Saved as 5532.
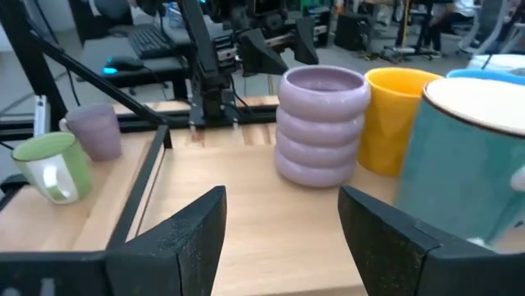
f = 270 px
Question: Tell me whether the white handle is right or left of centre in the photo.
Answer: right

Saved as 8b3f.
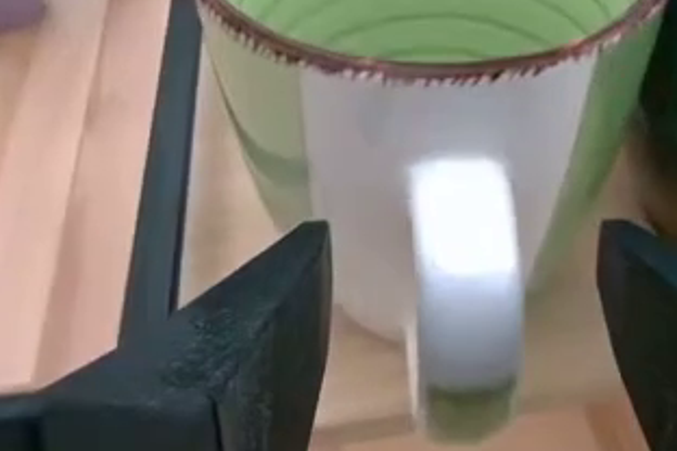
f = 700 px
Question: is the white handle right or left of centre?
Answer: right

